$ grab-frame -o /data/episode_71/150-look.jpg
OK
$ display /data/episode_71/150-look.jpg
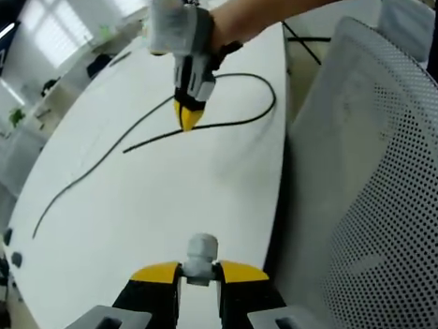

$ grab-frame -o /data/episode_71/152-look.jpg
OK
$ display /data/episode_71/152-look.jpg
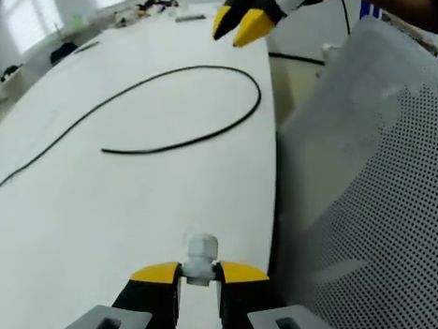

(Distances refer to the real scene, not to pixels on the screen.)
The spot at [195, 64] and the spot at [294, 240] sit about 45.9 cm from each other.
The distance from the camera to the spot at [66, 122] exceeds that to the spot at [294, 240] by 16.0 cm.
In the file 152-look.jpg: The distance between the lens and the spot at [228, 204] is 23.6 cm.
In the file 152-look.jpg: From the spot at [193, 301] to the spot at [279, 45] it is 241.8 cm.
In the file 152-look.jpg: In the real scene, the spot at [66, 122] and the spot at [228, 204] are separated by 43.1 cm, point to point.
